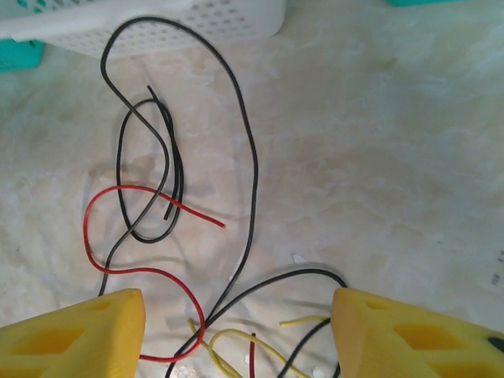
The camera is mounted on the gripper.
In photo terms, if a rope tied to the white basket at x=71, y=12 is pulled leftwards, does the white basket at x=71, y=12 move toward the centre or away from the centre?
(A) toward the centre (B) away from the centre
(B) away from the centre
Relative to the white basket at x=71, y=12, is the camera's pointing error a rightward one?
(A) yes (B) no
(A) yes
